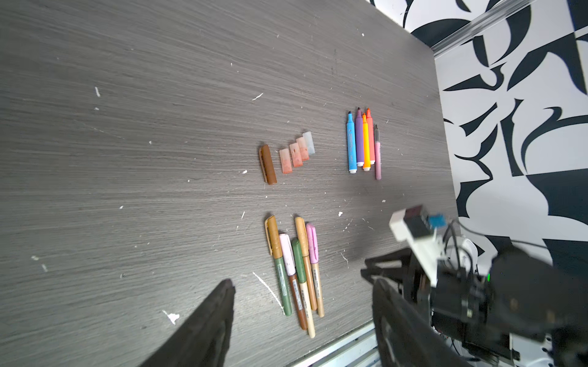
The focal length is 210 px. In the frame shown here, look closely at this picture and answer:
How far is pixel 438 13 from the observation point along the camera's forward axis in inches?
25.38

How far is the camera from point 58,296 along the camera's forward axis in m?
0.189

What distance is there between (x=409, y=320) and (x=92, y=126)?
0.312m

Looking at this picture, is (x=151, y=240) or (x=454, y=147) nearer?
(x=151, y=240)

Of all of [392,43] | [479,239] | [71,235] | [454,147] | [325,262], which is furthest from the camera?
[454,147]

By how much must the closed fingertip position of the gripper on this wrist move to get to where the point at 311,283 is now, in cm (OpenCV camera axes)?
(1.6, 10.9, 22.8)

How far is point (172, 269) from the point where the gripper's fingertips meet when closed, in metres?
0.213

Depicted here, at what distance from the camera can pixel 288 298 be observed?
29.9cm

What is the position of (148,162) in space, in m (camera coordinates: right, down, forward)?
(-0.179, -0.013, 0.239)

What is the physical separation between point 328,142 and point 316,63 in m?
0.152

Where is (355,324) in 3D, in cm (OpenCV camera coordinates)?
(9.7, 25.3, 37.1)

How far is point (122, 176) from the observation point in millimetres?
225

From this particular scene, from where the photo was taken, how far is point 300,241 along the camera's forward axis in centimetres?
32.3

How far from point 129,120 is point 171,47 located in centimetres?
10.8

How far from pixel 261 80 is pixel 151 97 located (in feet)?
0.516

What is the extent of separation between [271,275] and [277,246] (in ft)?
0.135

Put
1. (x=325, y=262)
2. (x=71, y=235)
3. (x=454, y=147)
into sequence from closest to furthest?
(x=71, y=235)
(x=325, y=262)
(x=454, y=147)

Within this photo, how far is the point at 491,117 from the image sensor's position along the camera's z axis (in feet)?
2.149

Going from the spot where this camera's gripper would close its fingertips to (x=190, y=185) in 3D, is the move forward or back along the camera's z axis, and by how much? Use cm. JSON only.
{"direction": "forward", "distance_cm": 16.5}

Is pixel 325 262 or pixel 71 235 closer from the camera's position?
pixel 71 235

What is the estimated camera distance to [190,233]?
25.2cm

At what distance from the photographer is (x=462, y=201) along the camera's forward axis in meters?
0.710

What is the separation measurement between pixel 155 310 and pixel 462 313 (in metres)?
0.365

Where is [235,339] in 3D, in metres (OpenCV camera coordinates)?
(-0.084, 0.197, 0.262)

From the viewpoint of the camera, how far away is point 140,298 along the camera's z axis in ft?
0.717

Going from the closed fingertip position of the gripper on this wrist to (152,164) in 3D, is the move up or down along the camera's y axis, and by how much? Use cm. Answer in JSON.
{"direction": "up", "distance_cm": 6.2}
